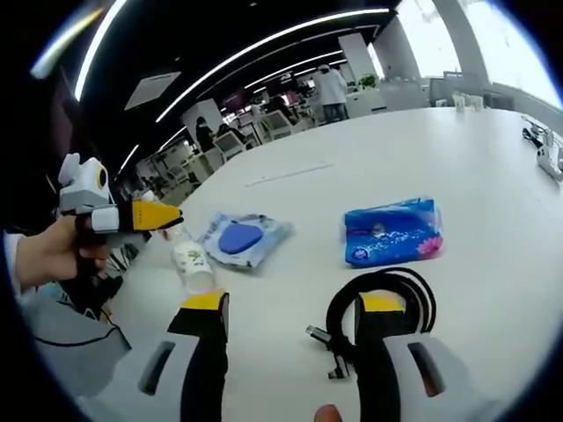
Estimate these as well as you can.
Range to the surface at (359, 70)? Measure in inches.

roughly 150.7 in

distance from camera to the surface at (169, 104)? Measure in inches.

roughly 141.1 in

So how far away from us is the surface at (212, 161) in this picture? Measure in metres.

roughly 3.502 m

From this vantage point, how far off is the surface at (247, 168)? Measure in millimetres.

roughly 796 mm

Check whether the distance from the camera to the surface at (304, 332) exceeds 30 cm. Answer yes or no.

no

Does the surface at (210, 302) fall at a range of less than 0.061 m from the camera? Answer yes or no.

no

